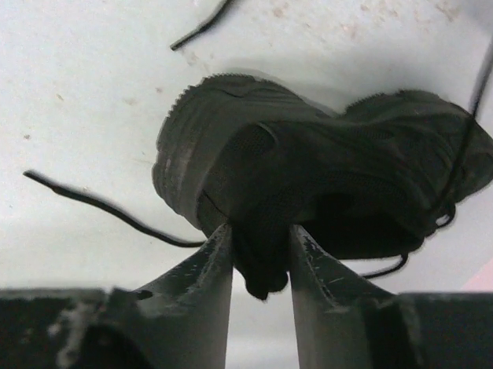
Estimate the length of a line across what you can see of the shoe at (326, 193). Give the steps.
True span: about 20.8 cm
Endpoints: (153, 178), (453, 204)
Span in pixels = sqrt((453 - 153)^2 + (204 - 178)^2) = 301 px
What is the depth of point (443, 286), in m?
0.56
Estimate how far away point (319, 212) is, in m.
0.17
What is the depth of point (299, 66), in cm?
21.9
